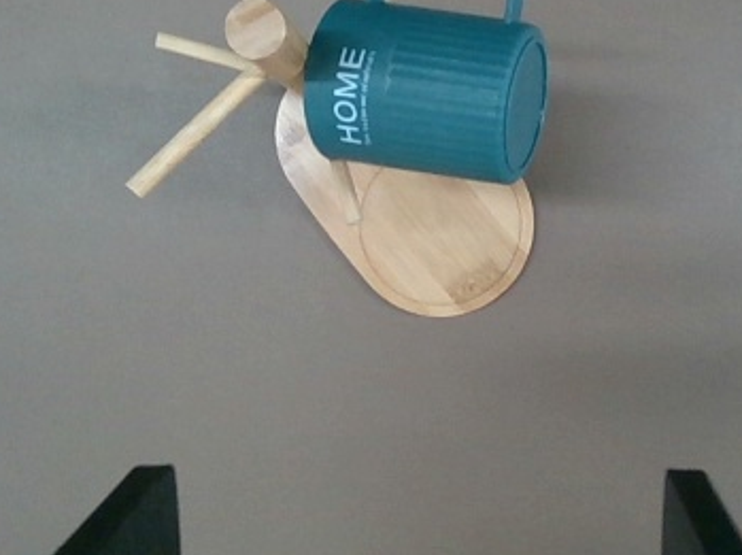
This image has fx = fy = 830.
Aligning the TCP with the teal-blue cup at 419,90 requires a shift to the left.
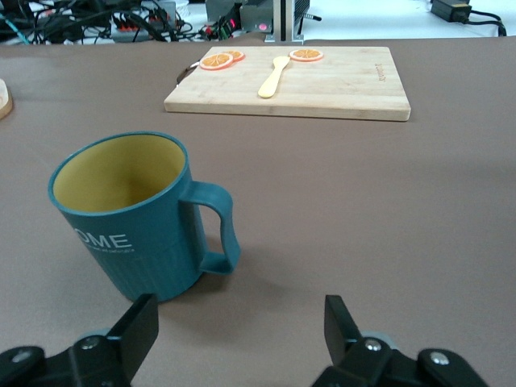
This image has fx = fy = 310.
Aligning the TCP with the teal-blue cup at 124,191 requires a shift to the left.
